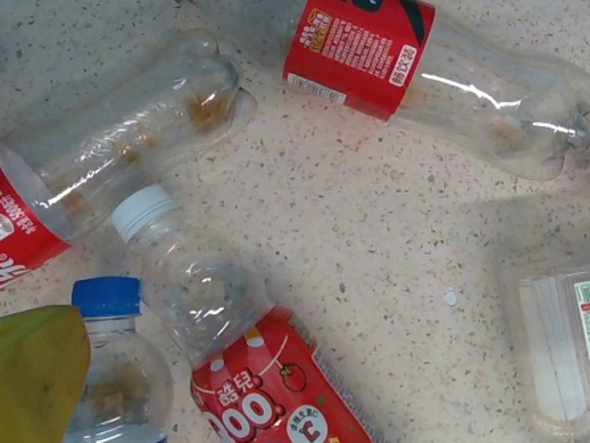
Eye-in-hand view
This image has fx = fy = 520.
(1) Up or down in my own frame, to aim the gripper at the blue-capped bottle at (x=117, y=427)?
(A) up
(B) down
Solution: B
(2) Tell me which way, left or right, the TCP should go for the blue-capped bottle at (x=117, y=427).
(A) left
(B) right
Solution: A
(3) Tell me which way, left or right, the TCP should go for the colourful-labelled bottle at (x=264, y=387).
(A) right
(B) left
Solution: B
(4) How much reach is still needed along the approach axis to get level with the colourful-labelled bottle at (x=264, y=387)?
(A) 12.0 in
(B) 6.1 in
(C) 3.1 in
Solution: C
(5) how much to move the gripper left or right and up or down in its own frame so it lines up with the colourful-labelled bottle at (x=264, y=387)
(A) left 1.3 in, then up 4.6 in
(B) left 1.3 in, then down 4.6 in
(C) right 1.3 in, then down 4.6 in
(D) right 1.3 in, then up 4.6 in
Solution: B
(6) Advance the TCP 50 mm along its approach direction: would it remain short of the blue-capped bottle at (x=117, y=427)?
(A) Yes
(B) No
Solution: A
